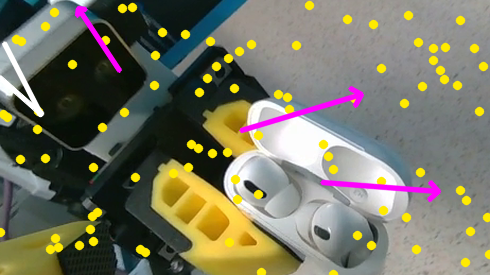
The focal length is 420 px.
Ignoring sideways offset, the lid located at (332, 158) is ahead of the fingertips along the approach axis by 4 cm.
